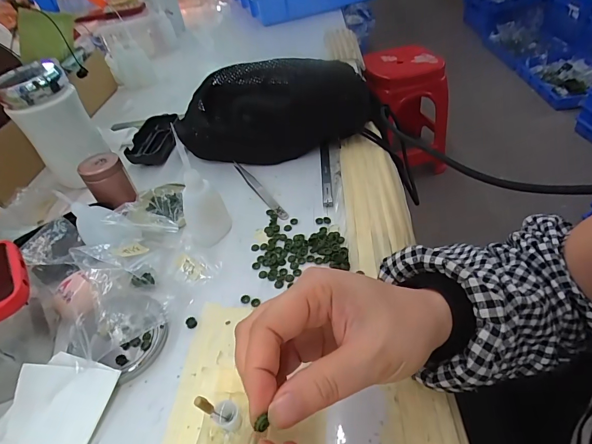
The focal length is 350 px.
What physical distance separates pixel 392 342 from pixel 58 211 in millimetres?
435

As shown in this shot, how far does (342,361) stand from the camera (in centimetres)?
17.1

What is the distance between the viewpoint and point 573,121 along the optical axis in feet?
6.097

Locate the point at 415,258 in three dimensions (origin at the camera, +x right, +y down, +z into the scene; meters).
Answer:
(0.086, 0.026, 0.255)

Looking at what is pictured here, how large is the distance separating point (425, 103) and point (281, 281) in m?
1.639

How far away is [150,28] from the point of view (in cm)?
87.2

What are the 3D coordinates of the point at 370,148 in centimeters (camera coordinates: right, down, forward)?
(9.5, -9.4, 45.3)

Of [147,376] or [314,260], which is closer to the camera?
[147,376]

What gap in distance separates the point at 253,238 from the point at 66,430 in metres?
0.213

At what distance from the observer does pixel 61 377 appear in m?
0.261

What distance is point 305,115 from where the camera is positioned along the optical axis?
42.6 centimetres

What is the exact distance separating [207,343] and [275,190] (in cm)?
19.4

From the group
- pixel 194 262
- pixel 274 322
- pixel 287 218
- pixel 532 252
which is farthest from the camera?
pixel 287 218

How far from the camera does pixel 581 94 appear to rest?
1900 mm

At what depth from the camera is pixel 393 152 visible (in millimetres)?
458

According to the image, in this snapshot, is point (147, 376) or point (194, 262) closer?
point (147, 376)

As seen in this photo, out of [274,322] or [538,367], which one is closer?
[274,322]

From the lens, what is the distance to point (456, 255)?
0.296 meters

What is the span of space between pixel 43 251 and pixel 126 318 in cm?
11.9

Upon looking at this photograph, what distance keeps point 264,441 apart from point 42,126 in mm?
433

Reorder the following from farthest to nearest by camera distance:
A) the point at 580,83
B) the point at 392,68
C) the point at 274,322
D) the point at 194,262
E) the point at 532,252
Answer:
the point at 580,83 → the point at 392,68 → the point at 194,262 → the point at 532,252 → the point at 274,322

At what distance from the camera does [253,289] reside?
1.058ft

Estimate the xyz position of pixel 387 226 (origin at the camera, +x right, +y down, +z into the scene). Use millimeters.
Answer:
(90, 5, 348)
